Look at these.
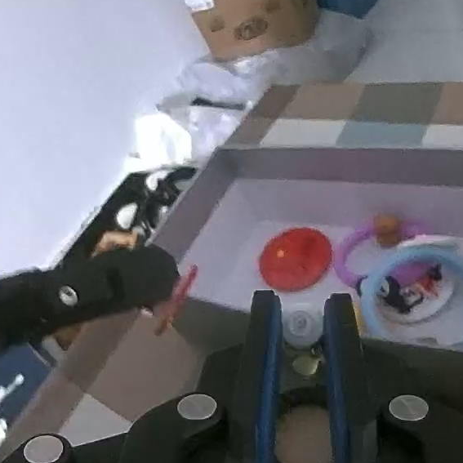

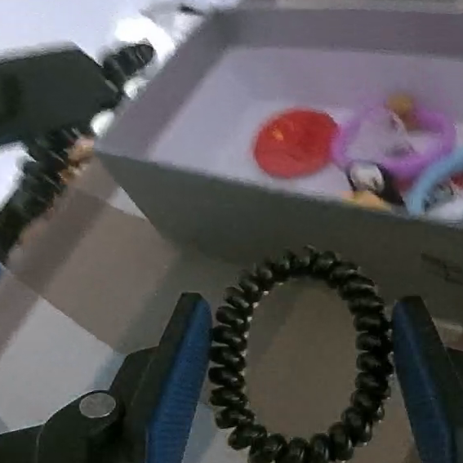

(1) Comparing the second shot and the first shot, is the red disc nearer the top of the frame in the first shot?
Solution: no
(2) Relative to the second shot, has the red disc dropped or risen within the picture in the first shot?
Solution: dropped
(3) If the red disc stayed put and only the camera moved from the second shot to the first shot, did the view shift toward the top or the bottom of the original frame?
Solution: the top
